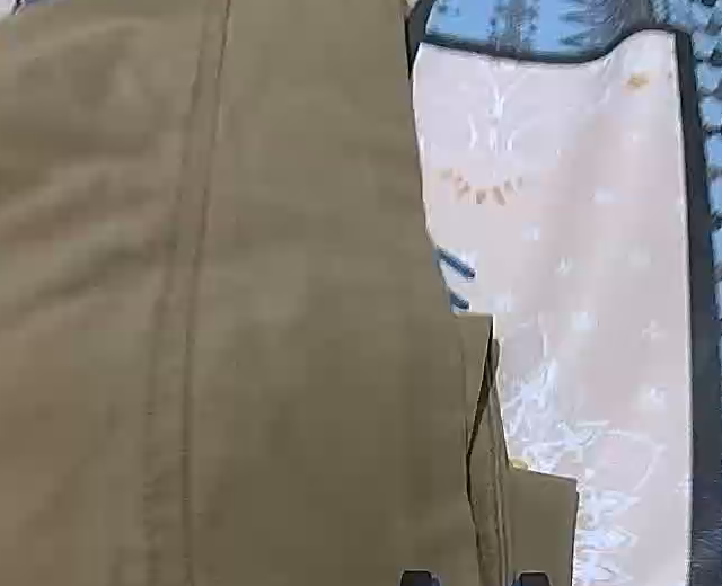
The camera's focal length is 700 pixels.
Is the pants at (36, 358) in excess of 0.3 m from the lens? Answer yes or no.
No
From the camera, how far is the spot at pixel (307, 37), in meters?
0.223 m
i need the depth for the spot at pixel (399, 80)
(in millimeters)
216 mm
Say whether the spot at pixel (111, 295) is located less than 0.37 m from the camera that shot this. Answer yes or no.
Yes
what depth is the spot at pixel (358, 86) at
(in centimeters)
21.0 cm
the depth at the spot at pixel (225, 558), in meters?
0.117 m
